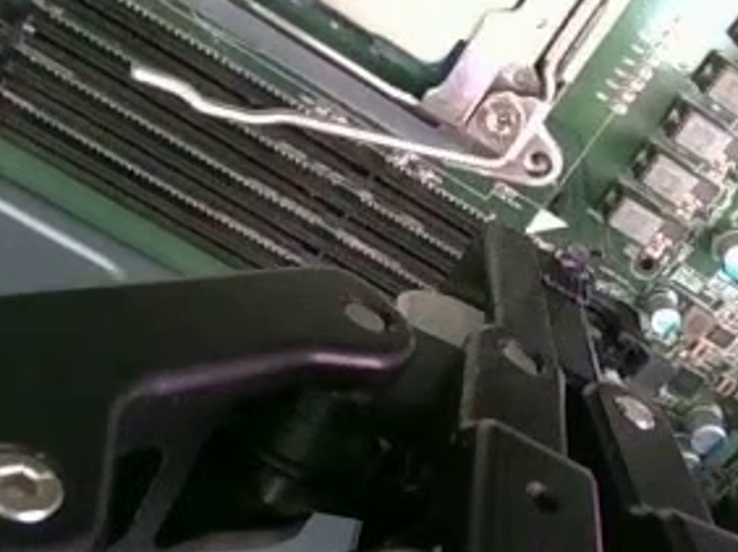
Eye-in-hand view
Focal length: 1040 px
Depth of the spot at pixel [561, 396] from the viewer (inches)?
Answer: That's 4.6 in.
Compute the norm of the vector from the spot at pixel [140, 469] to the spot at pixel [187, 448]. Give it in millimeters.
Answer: approx 5 mm
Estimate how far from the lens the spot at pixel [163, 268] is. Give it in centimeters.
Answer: About 22.8 cm from the camera.
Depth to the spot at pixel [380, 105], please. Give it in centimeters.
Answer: Estimated at 20.6 cm.
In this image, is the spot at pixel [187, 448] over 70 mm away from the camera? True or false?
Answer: True.
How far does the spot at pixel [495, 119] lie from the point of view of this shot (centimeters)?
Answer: Somewhere near 20.1 cm.
